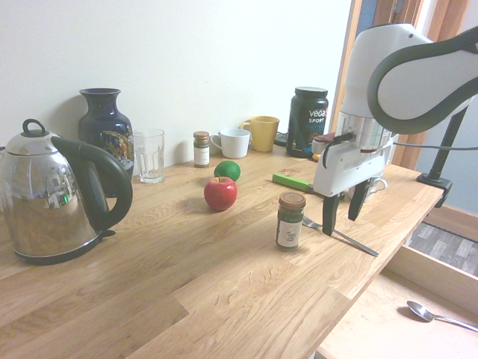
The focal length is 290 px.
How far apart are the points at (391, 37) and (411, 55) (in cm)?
10.8
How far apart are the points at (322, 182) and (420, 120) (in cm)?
17.1
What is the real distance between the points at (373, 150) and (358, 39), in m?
0.176
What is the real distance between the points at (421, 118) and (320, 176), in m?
0.173
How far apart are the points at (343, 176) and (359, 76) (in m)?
0.154
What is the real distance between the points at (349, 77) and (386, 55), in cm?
5.8
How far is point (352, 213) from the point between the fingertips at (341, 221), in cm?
4.1
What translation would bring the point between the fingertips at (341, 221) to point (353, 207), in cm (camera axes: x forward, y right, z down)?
1.8, 3.1, -2.6
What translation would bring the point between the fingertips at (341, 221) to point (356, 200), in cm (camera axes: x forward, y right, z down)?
0.9, 3.3, -4.1
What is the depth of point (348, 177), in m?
0.490
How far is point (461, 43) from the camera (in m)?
0.293
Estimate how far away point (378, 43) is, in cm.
41.5
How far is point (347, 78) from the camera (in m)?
0.464
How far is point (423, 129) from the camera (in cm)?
34.3
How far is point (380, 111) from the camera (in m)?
0.356
